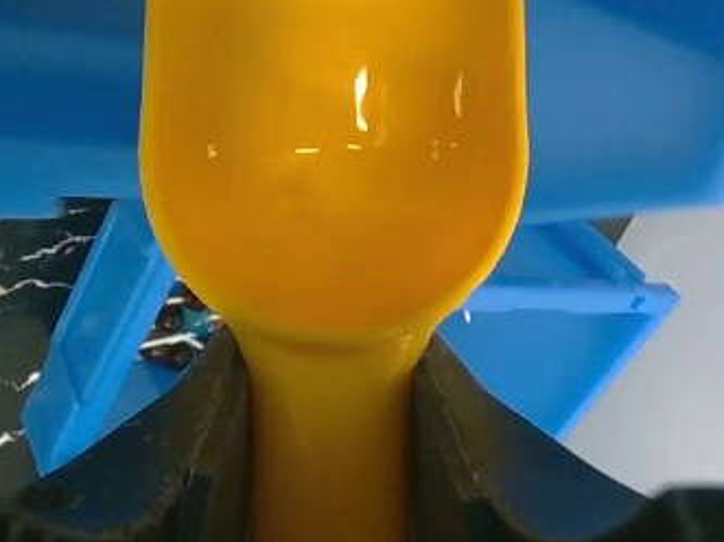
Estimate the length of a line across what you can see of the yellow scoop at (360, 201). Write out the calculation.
True size ≈ 5.1 cm
Opposite edges: (147, 201), (519, 201)
Size in the image = 519 − 147 = 372 px
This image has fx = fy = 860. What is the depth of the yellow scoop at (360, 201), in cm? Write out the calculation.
Distance from the camera = focal length × true size ÷ size in the image = 860 × 5.1 ÷ 372 = 11.8 cm
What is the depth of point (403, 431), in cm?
11.7
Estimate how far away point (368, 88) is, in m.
0.11
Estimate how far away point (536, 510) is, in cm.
6.6
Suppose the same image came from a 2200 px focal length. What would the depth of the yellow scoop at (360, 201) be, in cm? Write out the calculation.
Distance from the camera = focal length × true size ÷ size in the image = 2200 × 5.1 ÷ 372 = 30.2 cm
